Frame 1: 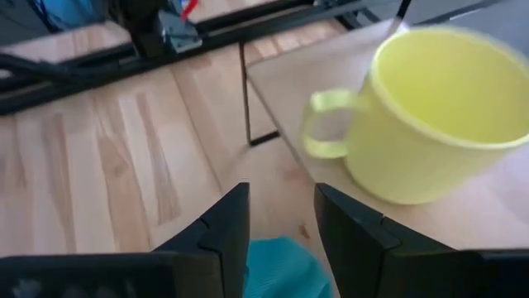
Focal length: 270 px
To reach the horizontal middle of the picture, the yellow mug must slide left.
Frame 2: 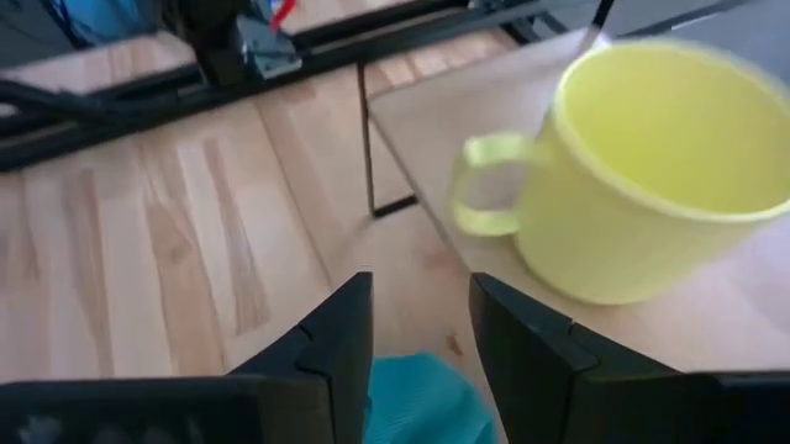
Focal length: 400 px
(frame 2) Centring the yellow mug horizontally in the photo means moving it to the left.
